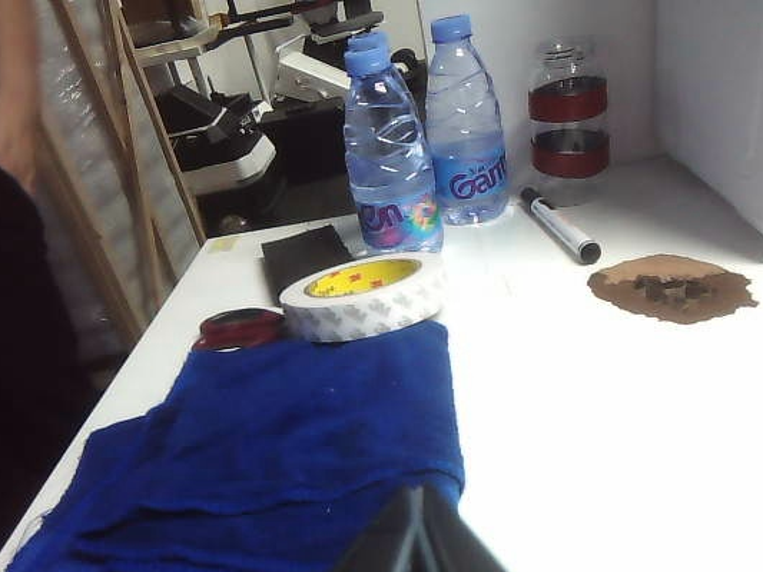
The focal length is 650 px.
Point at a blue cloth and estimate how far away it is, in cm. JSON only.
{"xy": [206, 511], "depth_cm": 32.9}
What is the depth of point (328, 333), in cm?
43.1
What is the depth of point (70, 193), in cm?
159.0
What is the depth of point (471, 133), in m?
0.55
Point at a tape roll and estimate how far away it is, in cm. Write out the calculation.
Location: (381, 293)
Edges: (286, 319), (444, 277)
Size in the image = sqrt((444 - 286)**2 + (319 - 277)**2) = 163 px
Actual size ~ 11.2 cm
Depth = focal length * actual size / size in the image = 650 * 11.2 / 163 = 44.7 cm
